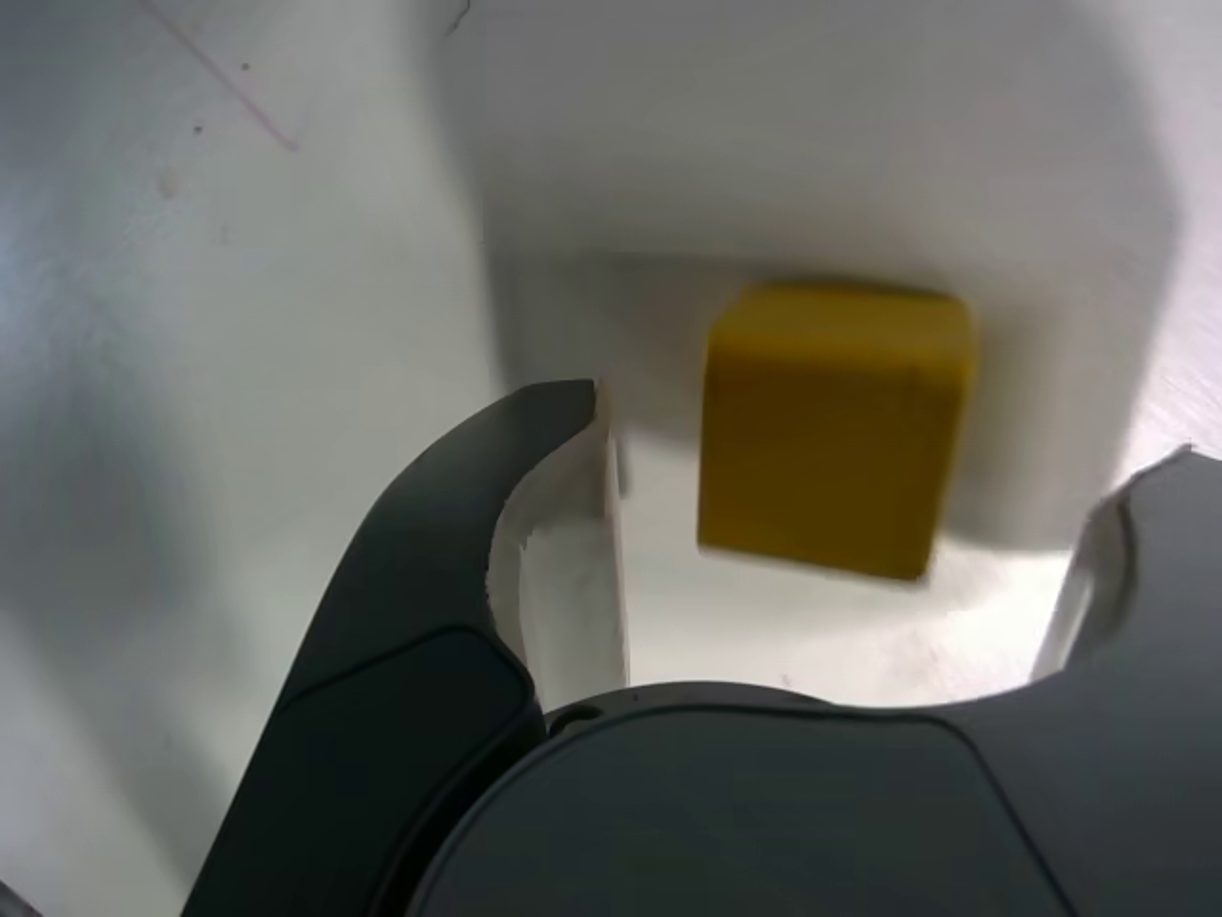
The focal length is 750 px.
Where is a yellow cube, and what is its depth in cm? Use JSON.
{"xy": [835, 430], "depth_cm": 11.8}
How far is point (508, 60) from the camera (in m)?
0.144
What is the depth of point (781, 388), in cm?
11.8
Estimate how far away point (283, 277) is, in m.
0.186
